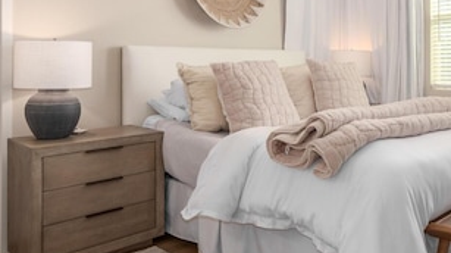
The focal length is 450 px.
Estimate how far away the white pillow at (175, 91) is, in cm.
310.5
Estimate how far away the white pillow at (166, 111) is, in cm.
309.1
